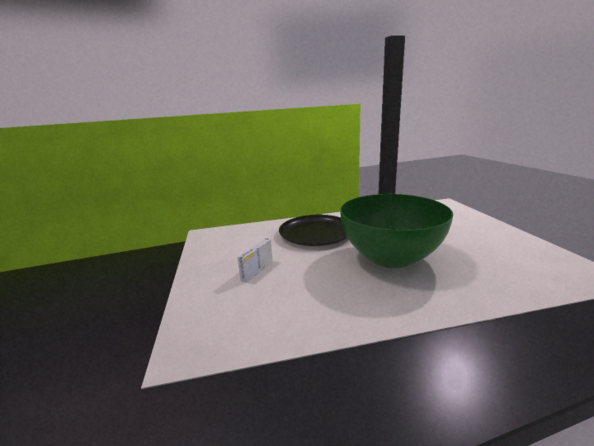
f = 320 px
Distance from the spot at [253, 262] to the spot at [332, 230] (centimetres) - 20.5 cm
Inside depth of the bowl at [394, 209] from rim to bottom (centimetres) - 8.0 cm
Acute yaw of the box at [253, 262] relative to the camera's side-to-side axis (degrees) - 61°
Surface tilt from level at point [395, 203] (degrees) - 81°
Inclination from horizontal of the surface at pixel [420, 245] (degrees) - 74°
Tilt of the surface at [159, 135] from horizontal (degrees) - 90°
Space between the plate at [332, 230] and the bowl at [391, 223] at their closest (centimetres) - 3.2 cm
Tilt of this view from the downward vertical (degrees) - 68°
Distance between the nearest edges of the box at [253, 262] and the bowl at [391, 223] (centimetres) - 11.7 cm
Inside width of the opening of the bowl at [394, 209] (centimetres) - 16.0 cm
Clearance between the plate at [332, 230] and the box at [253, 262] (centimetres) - 6.0 cm
